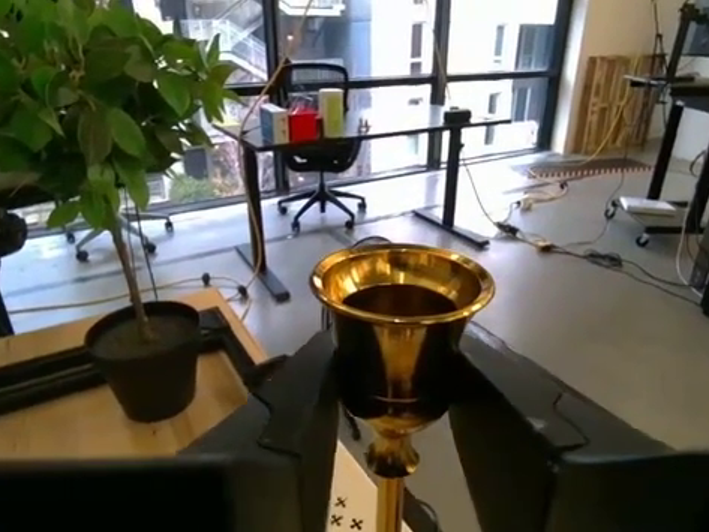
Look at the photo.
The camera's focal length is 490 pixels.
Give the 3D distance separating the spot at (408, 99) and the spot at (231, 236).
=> Around 7.1 ft
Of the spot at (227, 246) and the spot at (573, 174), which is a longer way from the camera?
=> The spot at (573, 174)
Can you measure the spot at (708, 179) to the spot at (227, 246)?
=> Around 9.3 ft
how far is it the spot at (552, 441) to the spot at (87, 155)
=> Around 1.2 ft
